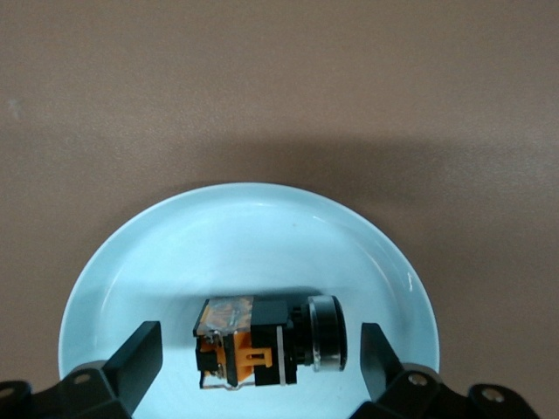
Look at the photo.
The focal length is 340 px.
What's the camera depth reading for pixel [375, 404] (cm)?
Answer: 8.6
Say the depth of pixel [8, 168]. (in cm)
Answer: 16.5
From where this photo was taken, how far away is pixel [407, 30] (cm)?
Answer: 15.9
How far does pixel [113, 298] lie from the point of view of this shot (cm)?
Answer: 16.9
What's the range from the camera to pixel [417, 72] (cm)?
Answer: 16.2
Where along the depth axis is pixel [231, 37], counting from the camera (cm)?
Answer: 15.8
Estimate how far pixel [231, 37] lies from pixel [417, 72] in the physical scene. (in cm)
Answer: 9.0
